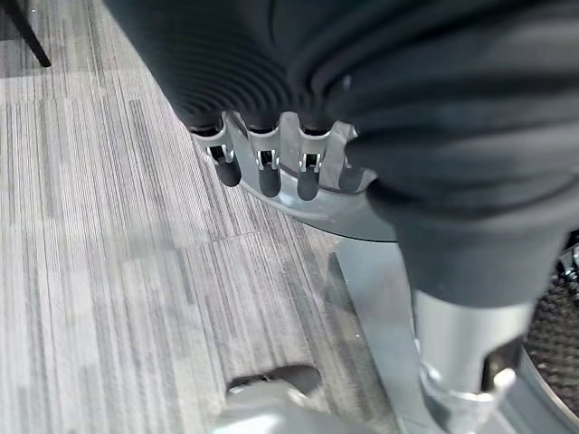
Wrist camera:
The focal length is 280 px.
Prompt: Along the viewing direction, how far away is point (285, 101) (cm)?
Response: 8 cm

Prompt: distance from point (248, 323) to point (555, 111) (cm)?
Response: 60 cm

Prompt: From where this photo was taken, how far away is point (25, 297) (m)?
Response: 0.53 m

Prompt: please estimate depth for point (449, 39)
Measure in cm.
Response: 4 cm

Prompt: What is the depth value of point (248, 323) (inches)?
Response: 23 in

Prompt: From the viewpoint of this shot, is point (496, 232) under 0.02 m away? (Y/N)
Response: N

